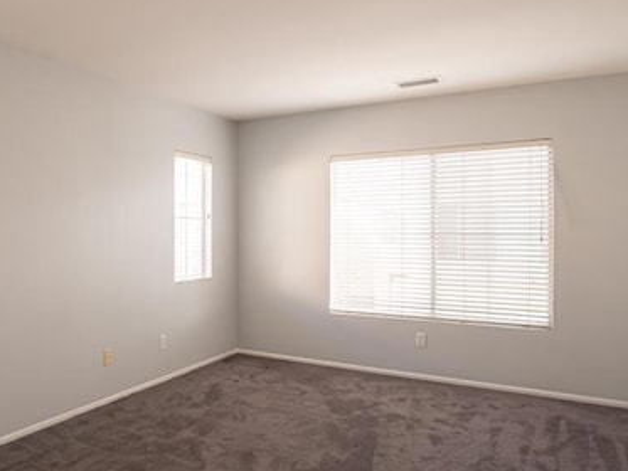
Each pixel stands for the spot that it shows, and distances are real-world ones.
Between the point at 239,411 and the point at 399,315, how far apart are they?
6.31 ft

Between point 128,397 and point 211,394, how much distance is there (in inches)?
26.5

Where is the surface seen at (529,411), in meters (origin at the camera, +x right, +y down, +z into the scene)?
(1.57, 1.32, 4.24)

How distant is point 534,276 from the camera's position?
4.73 m

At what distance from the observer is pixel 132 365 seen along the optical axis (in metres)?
4.20

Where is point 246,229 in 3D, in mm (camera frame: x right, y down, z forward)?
(-756, -64, 5717)

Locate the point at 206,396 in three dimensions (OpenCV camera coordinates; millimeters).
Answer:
(-891, 1322, 4202)

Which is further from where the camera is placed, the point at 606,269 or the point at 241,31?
the point at 606,269

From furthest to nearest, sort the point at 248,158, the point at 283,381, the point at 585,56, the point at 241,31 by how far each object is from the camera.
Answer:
the point at 248,158 > the point at 283,381 > the point at 585,56 > the point at 241,31

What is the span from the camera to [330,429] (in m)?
3.65

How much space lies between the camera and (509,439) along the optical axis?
365 centimetres

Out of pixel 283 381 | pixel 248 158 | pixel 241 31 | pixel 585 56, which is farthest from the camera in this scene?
pixel 248 158

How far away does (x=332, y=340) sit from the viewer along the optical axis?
5.34m

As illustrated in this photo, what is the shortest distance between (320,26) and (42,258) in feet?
7.74

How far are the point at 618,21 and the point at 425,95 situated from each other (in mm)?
1707

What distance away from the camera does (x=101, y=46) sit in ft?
10.6

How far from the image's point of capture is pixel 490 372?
482 cm

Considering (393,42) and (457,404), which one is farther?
(457,404)

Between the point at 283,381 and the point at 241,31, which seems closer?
the point at 241,31

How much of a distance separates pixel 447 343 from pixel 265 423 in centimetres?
200

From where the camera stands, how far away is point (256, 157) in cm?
565

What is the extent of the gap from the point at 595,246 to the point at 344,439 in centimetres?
256

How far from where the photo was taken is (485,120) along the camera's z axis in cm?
480
